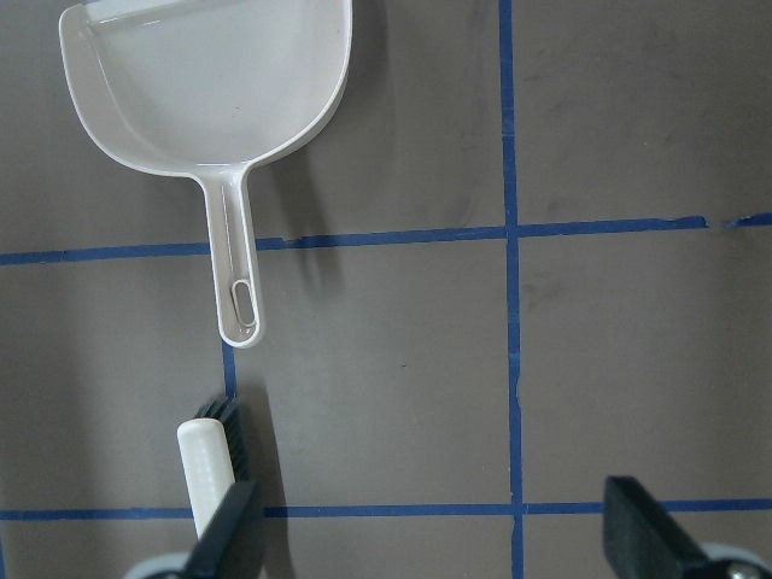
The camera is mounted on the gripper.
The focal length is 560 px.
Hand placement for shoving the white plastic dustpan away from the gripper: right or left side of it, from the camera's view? right
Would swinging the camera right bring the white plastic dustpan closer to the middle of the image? no
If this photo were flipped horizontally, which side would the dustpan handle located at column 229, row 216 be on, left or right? right
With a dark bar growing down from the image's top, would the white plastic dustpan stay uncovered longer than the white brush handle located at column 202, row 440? no
